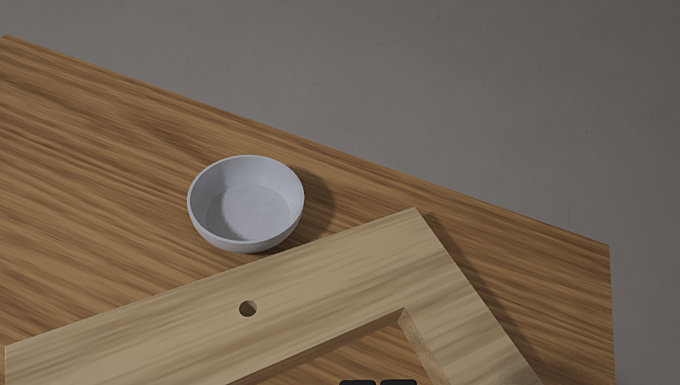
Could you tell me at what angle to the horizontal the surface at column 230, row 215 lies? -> approximately 0 deg
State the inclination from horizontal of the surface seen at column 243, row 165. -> approximately 81 deg
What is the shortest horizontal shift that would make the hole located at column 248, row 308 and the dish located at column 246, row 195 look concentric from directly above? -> approximately 6.0 centimeters
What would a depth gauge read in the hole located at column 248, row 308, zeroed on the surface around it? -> approximately 0.8 centimeters
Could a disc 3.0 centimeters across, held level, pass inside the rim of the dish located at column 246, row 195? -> yep
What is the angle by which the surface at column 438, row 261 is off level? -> approximately 0 deg
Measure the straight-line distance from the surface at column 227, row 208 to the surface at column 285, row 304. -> approximately 7.2 centimeters
